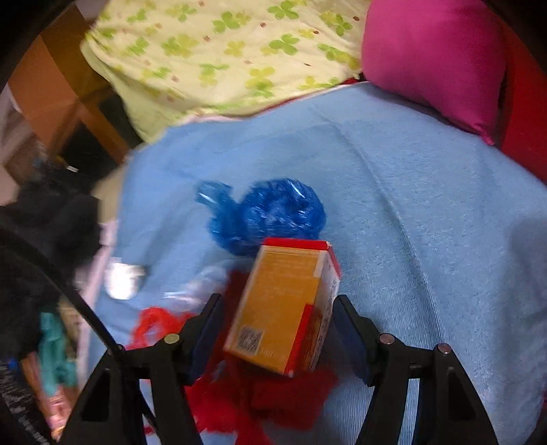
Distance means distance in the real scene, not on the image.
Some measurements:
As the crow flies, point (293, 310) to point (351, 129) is 268 millimeters.
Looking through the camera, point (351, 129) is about 258 millimeters away.
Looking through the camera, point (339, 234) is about 175 millimeters away.
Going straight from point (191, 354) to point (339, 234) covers 146 millimeters.
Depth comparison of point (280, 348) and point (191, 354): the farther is point (280, 348).
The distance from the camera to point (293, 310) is 103 millimeters.
